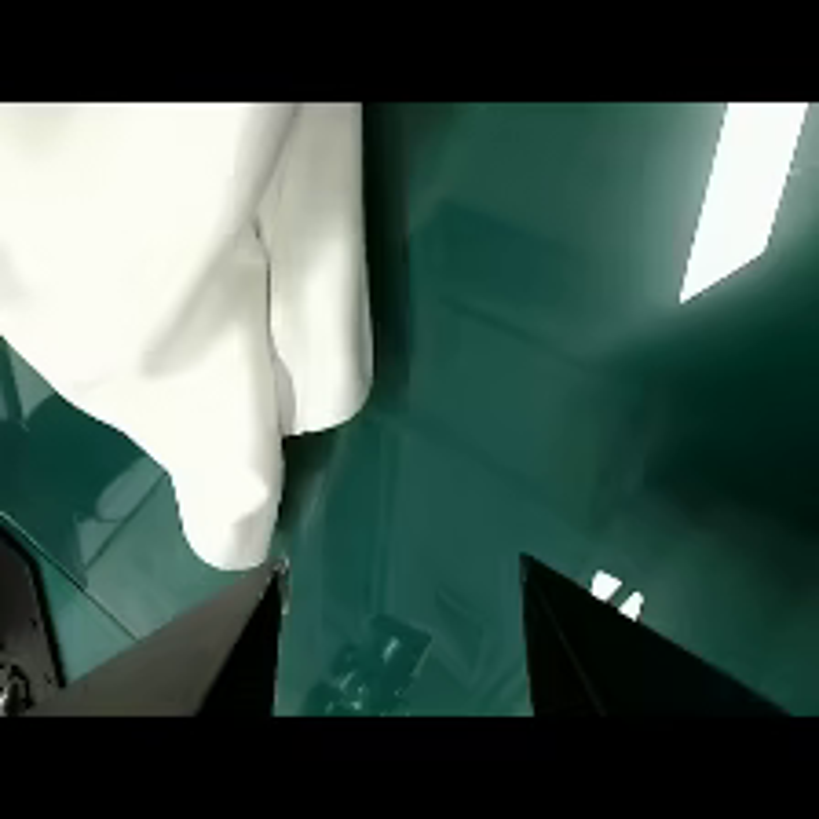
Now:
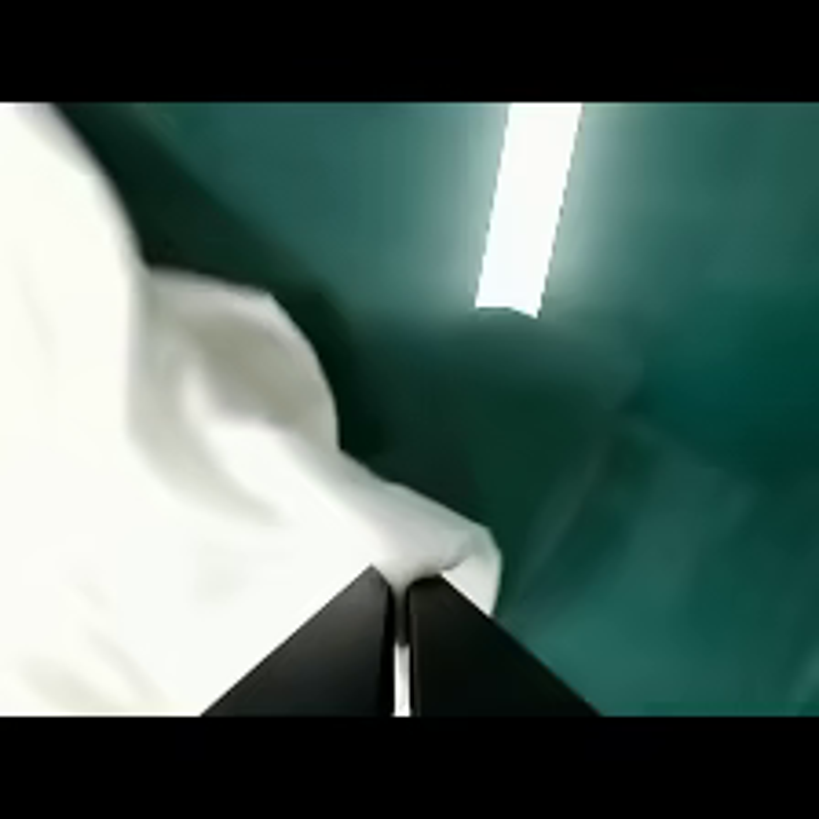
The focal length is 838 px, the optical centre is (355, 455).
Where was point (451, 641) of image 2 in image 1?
on the gripper
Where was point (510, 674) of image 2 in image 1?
on the gripper
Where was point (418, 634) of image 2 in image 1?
on the gripper
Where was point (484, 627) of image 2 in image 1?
on the gripper
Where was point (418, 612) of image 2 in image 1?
on the gripper
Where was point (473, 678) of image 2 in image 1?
on the gripper
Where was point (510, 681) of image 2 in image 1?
on the gripper
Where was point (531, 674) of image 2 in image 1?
on the gripper
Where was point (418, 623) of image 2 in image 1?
on the gripper
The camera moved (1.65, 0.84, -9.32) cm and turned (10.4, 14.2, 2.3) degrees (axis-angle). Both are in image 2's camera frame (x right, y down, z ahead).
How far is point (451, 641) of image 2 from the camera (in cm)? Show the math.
Same point in image 1: it moves with the camera, so can't triangulate
Depth ~ 12.4 cm
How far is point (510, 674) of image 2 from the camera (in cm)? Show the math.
Same point in image 1: it moves with the camera, so can't triangulate
Depth ~ 11.3 cm
